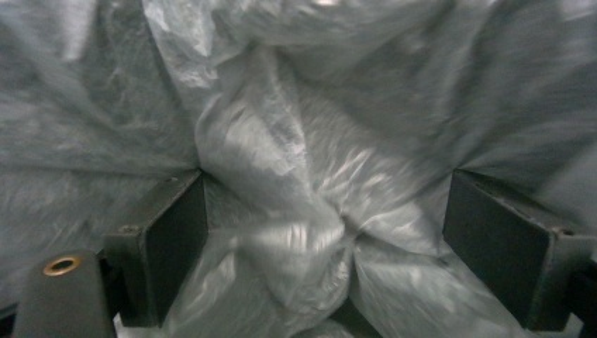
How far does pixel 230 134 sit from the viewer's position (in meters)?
0.089

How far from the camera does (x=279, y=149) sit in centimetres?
9.0

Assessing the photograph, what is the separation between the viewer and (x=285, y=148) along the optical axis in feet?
0.294

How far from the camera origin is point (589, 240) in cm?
6.2

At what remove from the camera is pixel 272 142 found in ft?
0.294

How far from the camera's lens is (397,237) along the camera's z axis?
0.313ft

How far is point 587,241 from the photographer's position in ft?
0.203

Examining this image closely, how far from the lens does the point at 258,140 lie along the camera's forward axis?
0.089 meters
